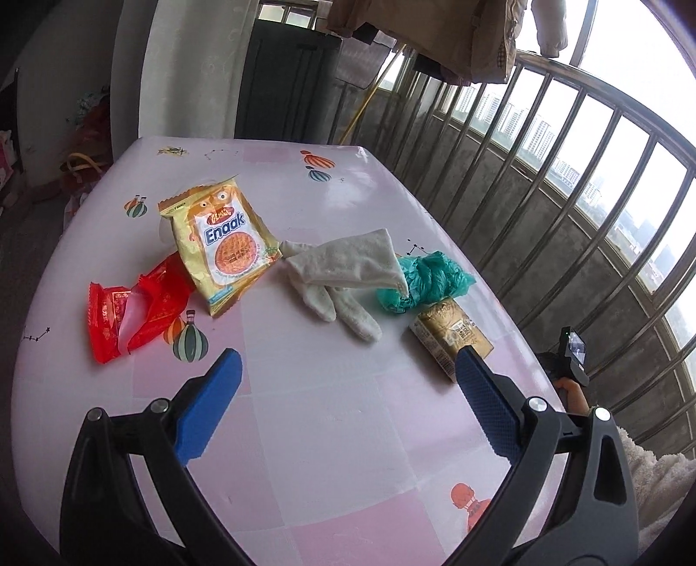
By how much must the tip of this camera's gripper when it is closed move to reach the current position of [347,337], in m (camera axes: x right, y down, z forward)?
(-0.001, 0.017, 0.102)

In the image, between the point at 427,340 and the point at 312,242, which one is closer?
the point at 427,340

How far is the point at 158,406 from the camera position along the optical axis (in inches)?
2.40

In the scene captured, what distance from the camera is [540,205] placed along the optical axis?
777 mm

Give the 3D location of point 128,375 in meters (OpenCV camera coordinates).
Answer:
(-0.169, 0.074, 0.143)

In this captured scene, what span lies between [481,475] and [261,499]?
177 millimetres

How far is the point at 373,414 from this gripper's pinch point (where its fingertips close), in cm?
9.4

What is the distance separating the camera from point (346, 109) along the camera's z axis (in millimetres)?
1411

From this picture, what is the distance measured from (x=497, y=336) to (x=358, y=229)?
0.748ft

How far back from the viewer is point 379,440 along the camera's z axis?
0.174m

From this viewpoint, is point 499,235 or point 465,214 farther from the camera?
point 465,214

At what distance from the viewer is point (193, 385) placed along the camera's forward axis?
77 mm

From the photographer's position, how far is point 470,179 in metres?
1.028

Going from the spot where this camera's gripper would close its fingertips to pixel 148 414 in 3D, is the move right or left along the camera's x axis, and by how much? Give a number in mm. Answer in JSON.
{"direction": "left", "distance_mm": 61}

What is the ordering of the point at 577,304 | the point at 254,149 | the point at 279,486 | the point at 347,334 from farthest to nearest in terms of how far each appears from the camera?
the point at 577,304
the point at 254,149
the point at 347,334
the point at 279,486

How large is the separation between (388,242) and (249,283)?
0.430 feet

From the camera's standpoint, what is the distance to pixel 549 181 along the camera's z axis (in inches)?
27.79

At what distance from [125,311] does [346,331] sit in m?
0.194

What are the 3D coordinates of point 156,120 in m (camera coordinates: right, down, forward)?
(-0.571, -0.467, 0.536)

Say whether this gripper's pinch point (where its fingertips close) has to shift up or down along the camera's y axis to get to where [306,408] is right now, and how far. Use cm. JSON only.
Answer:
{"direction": "down", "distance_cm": 6.1}

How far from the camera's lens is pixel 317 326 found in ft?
0.764

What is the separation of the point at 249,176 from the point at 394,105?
1.523m

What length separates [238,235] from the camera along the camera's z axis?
221 millimetres

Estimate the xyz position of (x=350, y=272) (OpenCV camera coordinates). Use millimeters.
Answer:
(2, -5, 227)

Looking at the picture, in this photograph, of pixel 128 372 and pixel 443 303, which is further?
pixel 443 303

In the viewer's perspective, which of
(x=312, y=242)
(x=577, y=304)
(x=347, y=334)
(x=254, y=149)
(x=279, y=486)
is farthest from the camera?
(x=577, y=304)

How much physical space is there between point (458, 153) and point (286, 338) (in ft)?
3.974
